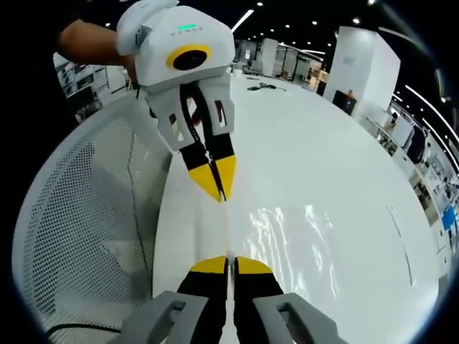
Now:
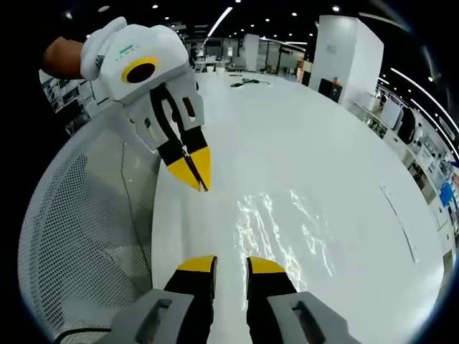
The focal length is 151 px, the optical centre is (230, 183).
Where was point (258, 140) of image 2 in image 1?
[274, 149]
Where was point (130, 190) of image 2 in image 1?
[136, 184]
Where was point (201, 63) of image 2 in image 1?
hidden
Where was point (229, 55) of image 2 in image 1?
[247, 58]
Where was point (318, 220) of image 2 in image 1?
[328, 239]
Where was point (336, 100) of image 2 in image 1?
[349, 113]
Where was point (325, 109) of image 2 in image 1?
[340, 123]
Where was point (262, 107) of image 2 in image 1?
[279, 115]
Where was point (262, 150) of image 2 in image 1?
[278, 160]
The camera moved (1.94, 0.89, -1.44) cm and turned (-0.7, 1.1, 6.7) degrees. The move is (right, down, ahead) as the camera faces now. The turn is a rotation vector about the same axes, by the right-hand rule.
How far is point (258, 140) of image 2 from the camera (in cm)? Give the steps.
Match in image 1: (274, 149)
Lens distortion: small
With the camera's turn undone = (274, 149) rotated by (0.7, -1.1, -6.7) degrees = (267, 143)
Disparity in x = 267 - 258 = 9 px, too small to triangulate
Depth by eye ≈ 35.7 cm
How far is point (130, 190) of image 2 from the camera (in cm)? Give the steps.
Match in image 1: (136, 184)
Lens distortion: too large to triangulate
Depth by eye ≈ 22.3 cm
